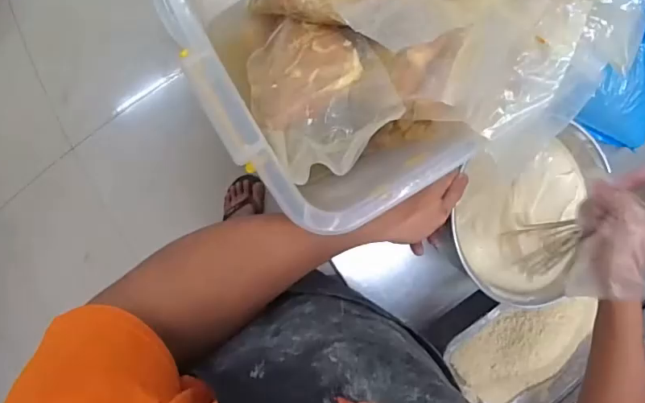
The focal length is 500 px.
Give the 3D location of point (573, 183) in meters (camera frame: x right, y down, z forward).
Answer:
(0.321, -0.024, 0.585)

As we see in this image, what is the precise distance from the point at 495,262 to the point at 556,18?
0.311 m

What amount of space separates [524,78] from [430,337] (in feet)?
1.258

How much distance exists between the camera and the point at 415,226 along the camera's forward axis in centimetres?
47.9

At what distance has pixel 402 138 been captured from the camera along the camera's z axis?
0.503 metres

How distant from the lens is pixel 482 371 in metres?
0.655

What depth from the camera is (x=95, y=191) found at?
4.707 feet

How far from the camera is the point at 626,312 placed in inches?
15.13

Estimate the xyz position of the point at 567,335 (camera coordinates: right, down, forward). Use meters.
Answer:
(0.353, 0.201, 0.649)

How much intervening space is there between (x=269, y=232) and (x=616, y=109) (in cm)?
49.4

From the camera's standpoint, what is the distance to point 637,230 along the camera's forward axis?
1.193 feet

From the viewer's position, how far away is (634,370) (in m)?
0.380

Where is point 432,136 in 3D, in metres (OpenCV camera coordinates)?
(0.106, -0.063, 0.474)

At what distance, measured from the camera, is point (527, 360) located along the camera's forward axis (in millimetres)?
648

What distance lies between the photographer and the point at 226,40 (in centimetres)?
58.0
